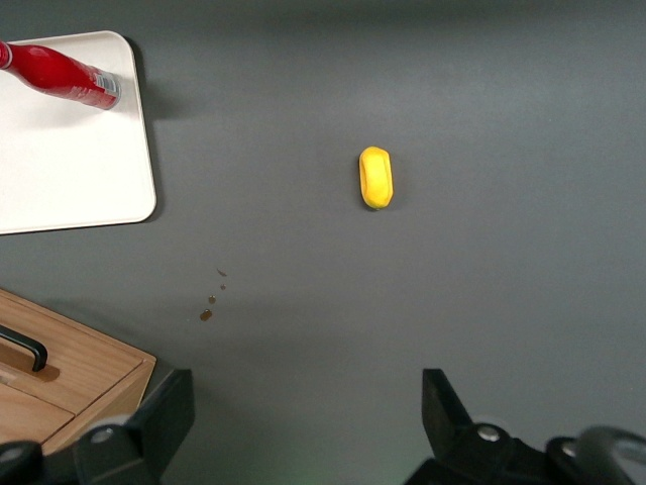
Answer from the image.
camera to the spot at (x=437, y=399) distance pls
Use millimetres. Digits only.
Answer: 114
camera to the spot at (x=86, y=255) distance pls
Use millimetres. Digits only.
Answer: 594
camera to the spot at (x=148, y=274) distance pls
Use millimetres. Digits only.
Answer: 595
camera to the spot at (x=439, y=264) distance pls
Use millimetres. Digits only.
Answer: 571
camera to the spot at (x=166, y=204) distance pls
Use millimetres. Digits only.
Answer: 576
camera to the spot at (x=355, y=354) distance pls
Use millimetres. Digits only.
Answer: 600
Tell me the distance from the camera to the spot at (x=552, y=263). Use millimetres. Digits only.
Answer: 563
